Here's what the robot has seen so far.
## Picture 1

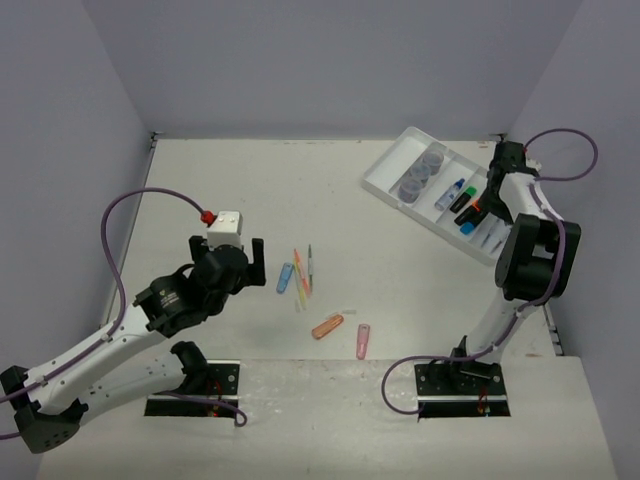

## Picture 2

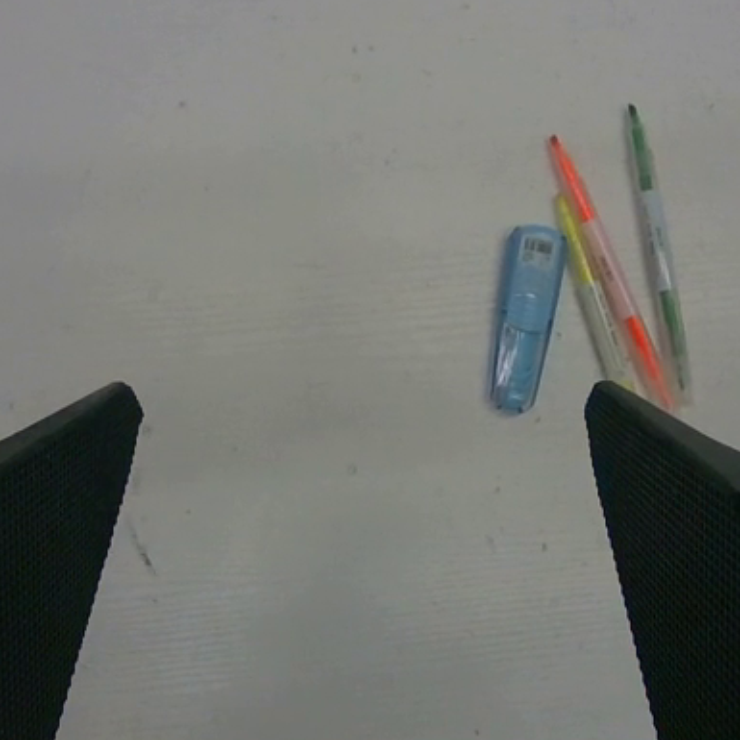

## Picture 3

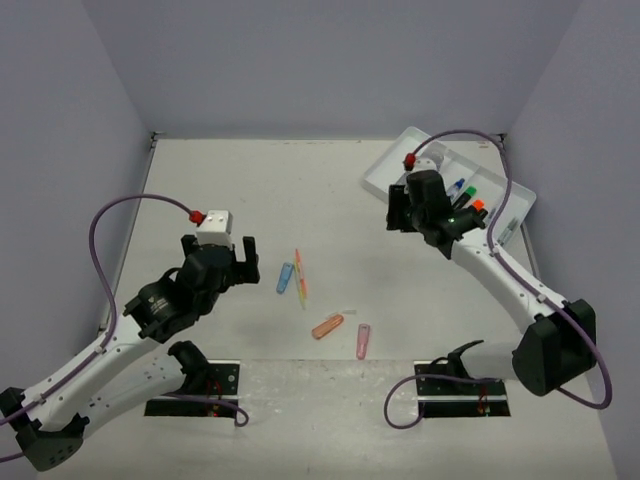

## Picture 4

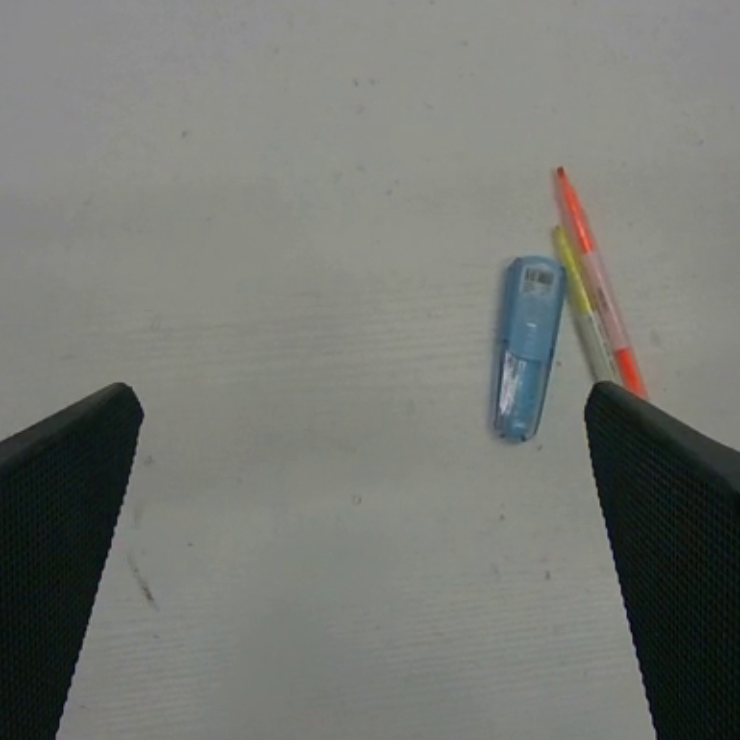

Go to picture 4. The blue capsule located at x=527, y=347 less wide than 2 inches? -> yes
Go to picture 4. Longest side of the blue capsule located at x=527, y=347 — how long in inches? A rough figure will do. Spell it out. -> three inches
